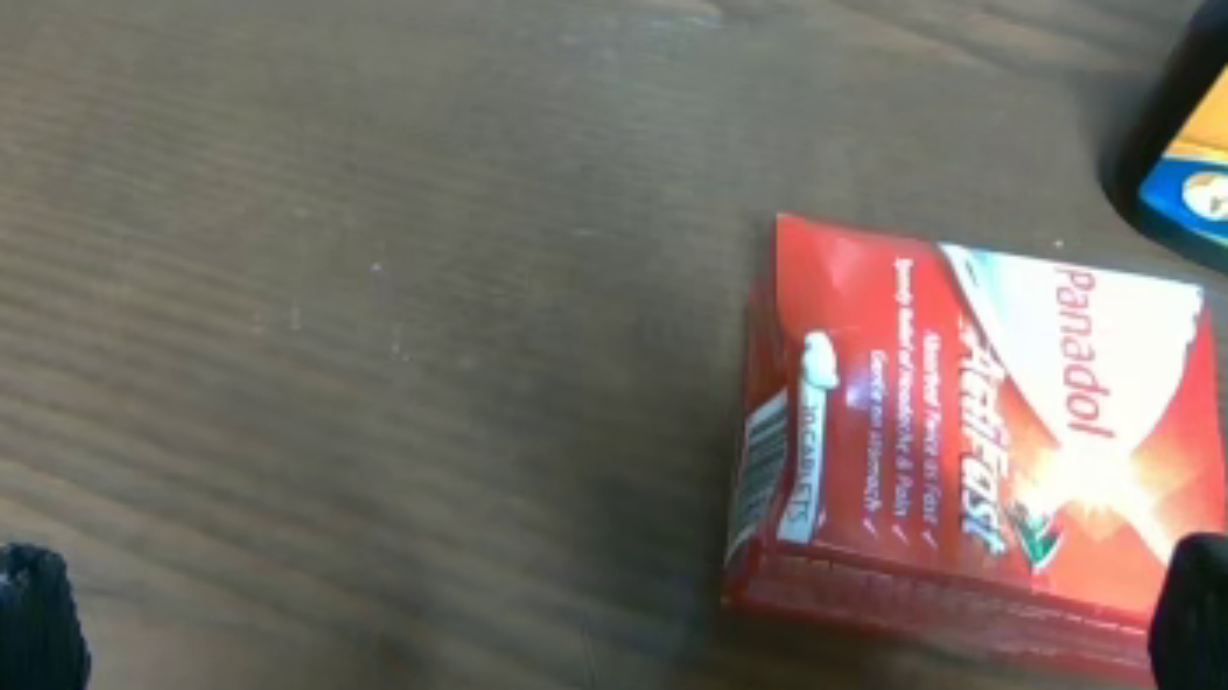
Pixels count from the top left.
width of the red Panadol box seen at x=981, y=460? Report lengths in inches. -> about 3.3 in
